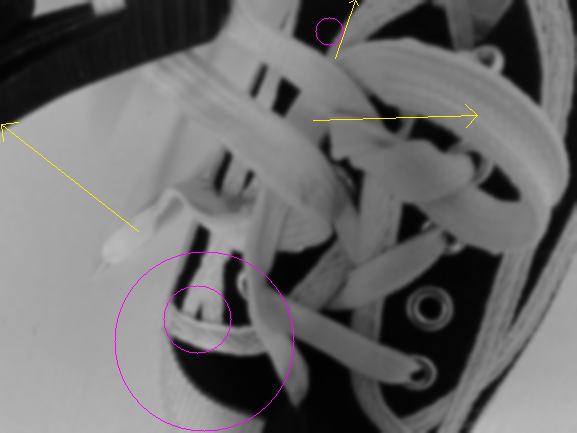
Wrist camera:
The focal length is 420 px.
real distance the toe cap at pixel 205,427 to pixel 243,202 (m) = 0.064
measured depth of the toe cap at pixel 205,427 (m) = 0.105
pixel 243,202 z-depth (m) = 0.093
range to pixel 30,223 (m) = 0.177
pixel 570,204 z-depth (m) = 0.060
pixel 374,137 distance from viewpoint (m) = 0.063
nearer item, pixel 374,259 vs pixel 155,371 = pixel 374,259
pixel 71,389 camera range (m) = 0.173
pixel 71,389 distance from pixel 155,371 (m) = 0.059
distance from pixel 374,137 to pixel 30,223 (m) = 0.180
